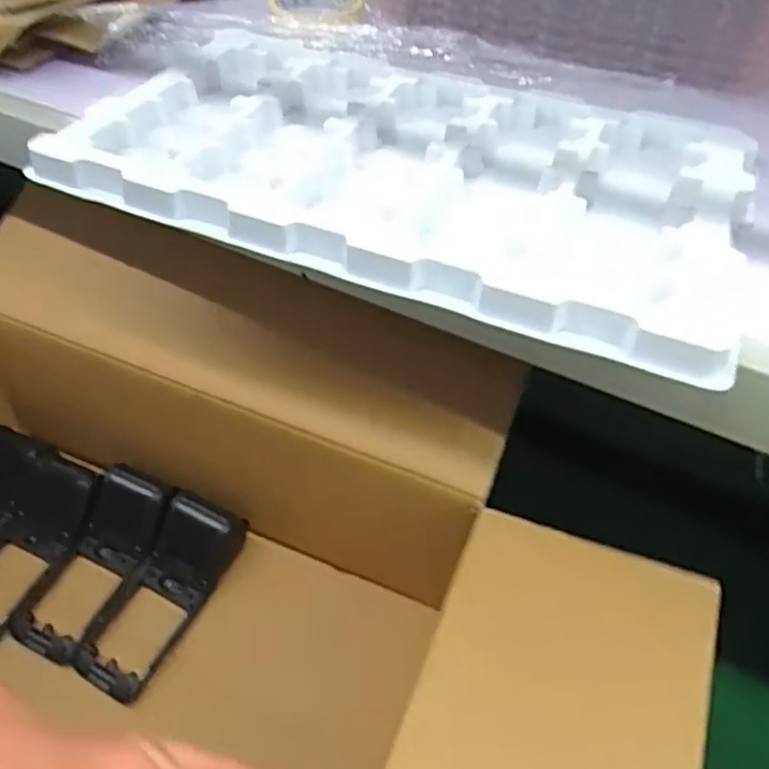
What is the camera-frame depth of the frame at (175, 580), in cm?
67.6
